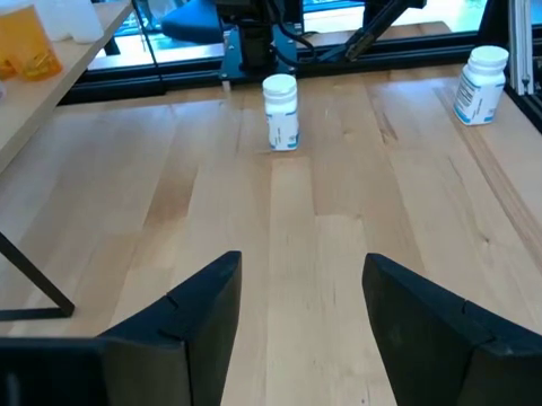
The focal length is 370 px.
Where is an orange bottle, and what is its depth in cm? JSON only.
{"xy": [9, 16], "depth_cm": 30.6}
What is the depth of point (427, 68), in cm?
58.0
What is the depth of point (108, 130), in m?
0.55
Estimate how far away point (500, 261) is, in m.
0.32
